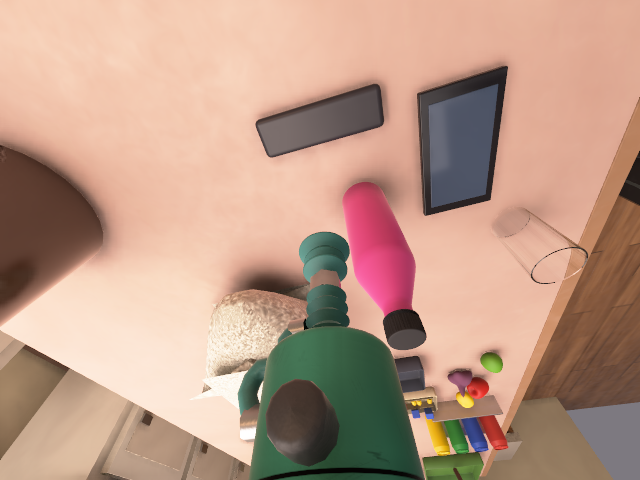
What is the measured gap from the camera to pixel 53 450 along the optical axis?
56.36 inches

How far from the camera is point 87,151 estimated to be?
1.137ft

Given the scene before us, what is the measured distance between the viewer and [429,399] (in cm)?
82.8

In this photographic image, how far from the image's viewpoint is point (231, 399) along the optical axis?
46.2cm

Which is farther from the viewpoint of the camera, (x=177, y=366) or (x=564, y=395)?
(x=564, y=395)

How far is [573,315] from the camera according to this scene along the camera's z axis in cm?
186.6

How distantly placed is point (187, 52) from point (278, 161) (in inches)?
6.02

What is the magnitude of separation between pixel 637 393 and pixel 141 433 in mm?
4687

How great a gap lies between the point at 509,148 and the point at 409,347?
321 mm

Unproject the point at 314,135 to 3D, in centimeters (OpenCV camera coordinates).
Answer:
(-0.7, -13.4, 32.5)

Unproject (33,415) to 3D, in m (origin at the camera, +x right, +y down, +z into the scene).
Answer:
(-2.056, 1.260, 1.822)

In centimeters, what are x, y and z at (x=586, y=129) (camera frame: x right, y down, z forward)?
(35.8, -14.8, 34.1)

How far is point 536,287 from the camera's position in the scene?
0.532 meters

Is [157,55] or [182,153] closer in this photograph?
[157,55]

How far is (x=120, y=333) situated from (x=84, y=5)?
623 millimetres

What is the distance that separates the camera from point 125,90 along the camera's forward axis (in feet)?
0.998

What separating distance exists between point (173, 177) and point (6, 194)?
18.0cm

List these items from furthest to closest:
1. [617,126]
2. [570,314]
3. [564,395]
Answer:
[564,395], [570,314], [617,126]

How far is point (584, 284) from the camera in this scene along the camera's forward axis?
65.46 inches

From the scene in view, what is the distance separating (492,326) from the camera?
2.017ft

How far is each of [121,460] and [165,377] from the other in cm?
121.2

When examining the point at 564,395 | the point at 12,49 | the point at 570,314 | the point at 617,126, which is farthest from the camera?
the point at 564,395

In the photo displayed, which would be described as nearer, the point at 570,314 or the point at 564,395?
the point at 570,314
